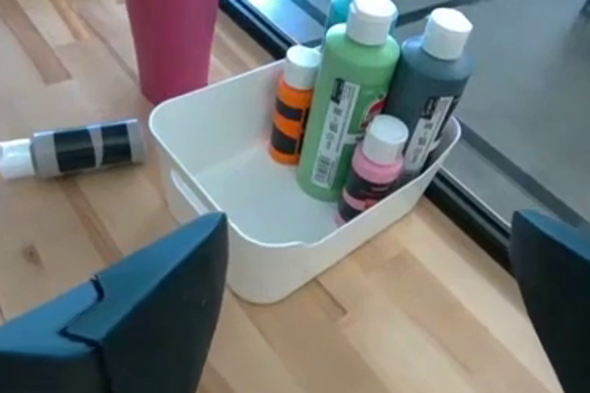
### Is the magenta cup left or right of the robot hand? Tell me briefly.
I'd say left.

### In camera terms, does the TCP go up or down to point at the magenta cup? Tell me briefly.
Up, in the image.

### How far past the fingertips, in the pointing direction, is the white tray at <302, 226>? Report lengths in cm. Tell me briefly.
Still 25.2 cm.

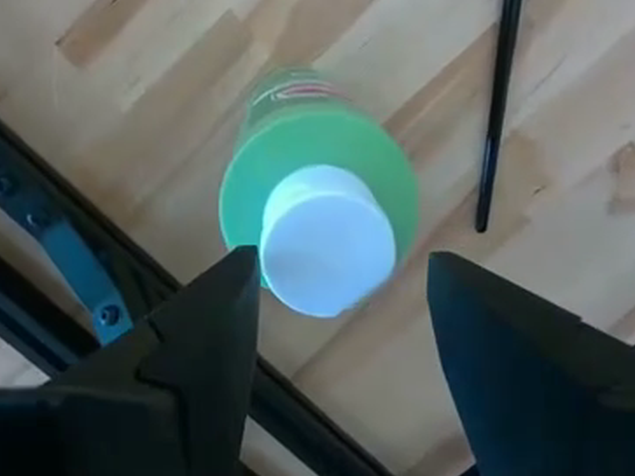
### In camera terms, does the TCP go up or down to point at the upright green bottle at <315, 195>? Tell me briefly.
Up, in the image.

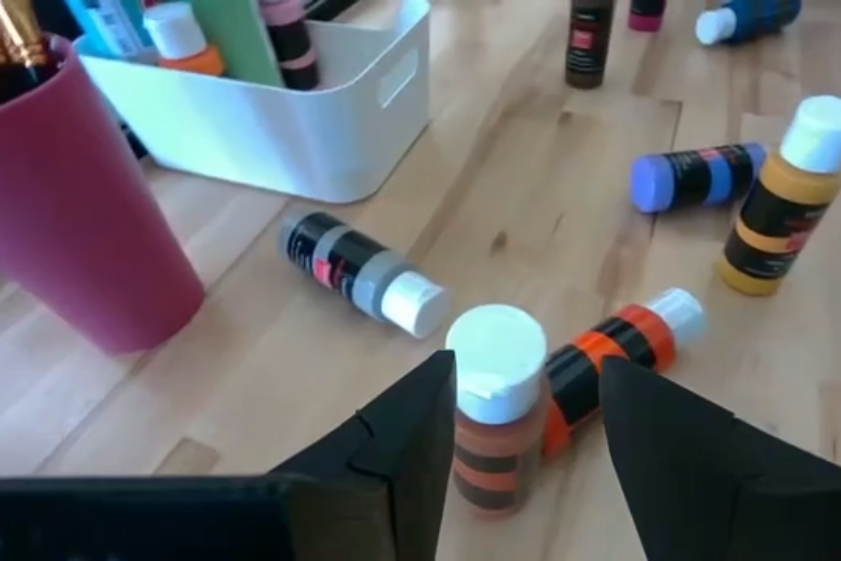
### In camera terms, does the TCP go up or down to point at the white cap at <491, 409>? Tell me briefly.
Down, in the image.

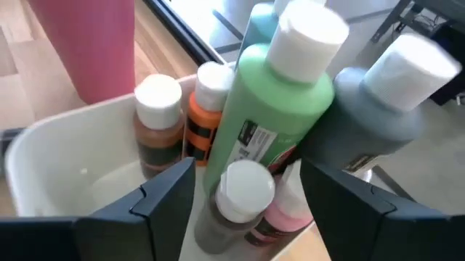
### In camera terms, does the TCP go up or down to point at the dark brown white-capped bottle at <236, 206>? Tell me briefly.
Down, in the image.

